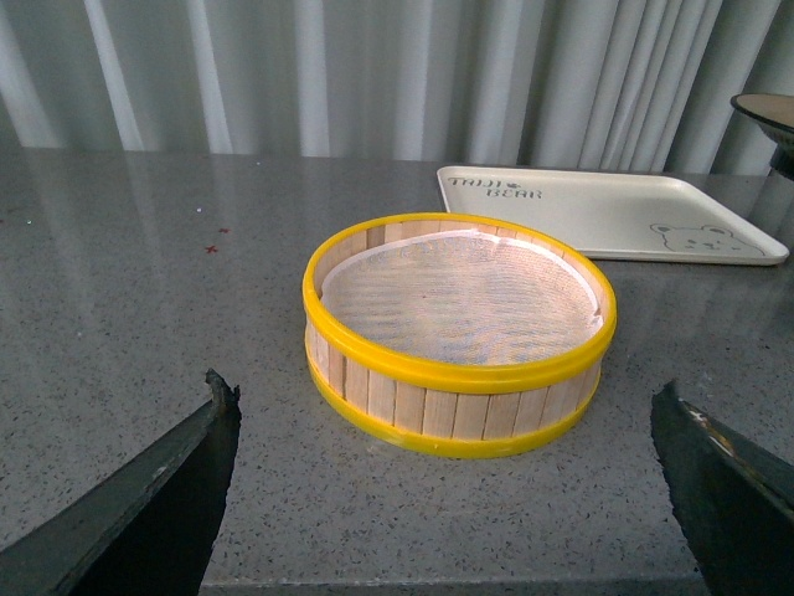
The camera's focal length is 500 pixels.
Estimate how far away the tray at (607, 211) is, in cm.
63.6
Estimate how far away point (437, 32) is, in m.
0.68
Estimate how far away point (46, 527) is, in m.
0.06
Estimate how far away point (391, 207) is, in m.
0.64
